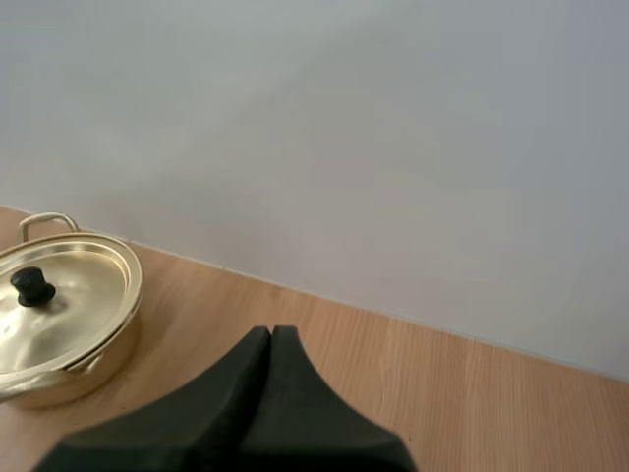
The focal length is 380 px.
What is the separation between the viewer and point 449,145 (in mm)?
279

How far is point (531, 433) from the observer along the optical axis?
13.01 inches

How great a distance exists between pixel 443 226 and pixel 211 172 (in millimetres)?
224

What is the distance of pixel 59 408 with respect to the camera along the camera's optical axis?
0.332 m

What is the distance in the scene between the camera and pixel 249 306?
16.72 inches

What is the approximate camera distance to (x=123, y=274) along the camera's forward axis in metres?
0.360

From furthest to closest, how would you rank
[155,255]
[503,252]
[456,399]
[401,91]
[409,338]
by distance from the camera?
[155,255], [409,338], [456,399], [503,252], [401,91]

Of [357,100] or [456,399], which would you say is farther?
[456,399]

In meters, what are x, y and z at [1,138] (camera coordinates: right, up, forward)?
(-0.374, 0.121, 0.447)

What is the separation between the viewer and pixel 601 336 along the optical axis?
1.123 ft

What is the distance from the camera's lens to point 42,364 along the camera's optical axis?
282 millimetres

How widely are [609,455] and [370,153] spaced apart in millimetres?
324

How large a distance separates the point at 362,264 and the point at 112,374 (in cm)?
25.8

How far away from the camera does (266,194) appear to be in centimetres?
36.9

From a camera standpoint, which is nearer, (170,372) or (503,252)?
(503,252)

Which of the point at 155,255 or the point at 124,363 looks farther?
the point at 155,255

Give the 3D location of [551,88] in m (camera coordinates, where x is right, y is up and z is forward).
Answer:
(0.146, 0.094, 0.234)

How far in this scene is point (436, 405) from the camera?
346 mm

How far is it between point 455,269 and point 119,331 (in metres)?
0.297

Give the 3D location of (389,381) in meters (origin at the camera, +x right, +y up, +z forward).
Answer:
(0.070, -0.135, 0.363)

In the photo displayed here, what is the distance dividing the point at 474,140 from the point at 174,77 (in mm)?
246

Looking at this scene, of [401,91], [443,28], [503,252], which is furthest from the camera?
[503,252]

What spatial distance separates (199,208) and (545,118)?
1.074ft
